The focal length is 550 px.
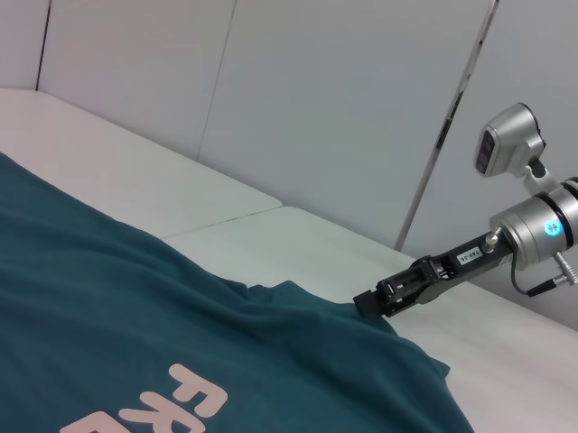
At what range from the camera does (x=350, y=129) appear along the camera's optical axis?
2.817 ft

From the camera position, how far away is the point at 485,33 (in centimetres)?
75.7

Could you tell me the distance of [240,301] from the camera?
515 millimetres

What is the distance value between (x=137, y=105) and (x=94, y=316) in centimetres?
67.2

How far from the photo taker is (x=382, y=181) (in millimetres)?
853

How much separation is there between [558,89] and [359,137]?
0.906 feet

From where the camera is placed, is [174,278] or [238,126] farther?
[238,126]

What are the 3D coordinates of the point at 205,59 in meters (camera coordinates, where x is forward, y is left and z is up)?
(0.947, 0.133, 0.277)

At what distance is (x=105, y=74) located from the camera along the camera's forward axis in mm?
1043

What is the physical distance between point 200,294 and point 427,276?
0.698 ft

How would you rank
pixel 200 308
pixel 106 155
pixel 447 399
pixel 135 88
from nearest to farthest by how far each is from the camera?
pixel 447 399 < pixel 200 308 < pixel 106 155 < pixel 135 88

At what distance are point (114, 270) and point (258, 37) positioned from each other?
21.00 inches

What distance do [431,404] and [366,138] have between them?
19.91 inches

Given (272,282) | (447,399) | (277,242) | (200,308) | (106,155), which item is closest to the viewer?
(447,399)

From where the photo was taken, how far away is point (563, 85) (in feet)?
2.400

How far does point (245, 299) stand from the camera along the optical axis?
523 mm

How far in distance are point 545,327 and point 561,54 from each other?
0.360 m

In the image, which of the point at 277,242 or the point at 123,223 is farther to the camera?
the point at 277,242

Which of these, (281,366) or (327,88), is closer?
(281,366)

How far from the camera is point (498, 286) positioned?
2.653 ft

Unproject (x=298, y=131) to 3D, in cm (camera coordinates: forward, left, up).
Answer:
(89.7, -2.5, 14.5)

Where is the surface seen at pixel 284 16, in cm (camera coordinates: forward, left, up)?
(87.2, -0.1, 32.1)

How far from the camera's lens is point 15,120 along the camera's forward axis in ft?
2.873
